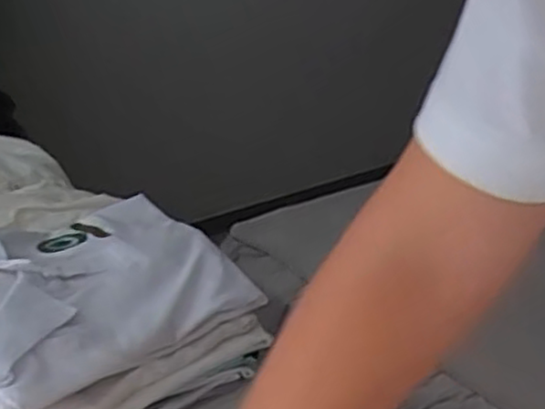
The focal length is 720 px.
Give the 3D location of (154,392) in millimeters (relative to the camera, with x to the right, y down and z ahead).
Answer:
(-99, 157, 599)

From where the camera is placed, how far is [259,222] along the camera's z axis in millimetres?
1429

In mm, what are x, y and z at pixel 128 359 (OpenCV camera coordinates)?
(-117, 125, 580)

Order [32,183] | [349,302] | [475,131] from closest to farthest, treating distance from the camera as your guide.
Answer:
[475,131]
[349,302]
[32,183]

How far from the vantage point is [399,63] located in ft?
3.041

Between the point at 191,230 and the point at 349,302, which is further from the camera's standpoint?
the point at 191,230

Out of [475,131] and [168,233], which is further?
[168,233]

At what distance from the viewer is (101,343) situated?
0.572 metres

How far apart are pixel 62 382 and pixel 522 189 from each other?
36.9cm

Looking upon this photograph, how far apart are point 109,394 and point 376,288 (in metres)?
0.302

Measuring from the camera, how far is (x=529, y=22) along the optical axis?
0.279 metres

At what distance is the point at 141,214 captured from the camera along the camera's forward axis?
76.3cm

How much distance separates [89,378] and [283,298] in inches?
27.71

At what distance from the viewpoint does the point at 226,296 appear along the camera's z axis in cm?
66.9

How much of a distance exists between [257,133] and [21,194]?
0.364m

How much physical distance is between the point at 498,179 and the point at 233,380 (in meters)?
0.449

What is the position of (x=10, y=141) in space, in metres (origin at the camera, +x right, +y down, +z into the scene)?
(-0.351, -0.085, 0.963)

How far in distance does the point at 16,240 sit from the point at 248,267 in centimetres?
67.1

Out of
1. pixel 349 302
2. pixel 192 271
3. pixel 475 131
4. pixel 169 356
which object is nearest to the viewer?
pixel 475 131

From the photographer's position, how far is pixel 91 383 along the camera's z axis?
54.8 centimetres

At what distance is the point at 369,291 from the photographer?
346 mm

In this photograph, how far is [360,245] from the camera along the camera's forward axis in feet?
1.146

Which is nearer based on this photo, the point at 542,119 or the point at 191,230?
the point at 542,119
